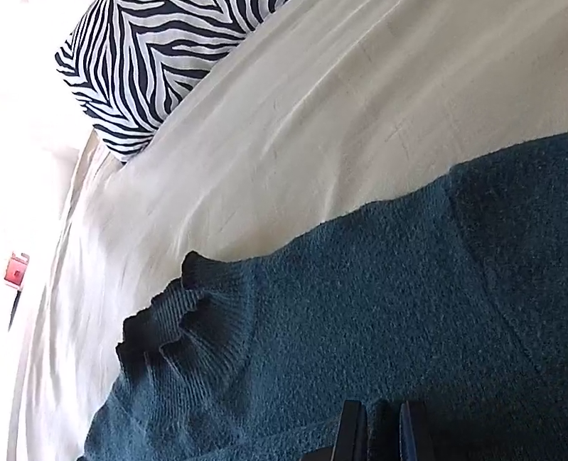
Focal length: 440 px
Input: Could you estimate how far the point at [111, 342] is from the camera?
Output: About 38.8 centimetres.
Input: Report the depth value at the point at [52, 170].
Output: Estimated at 214.2 centimetres.
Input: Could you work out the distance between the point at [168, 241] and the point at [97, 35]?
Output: Just about 48.5 centimetres.
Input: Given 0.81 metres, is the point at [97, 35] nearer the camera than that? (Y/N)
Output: Y.
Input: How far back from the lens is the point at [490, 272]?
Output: Approximately 12.7 centimetres.
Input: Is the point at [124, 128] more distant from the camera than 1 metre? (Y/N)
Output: N.
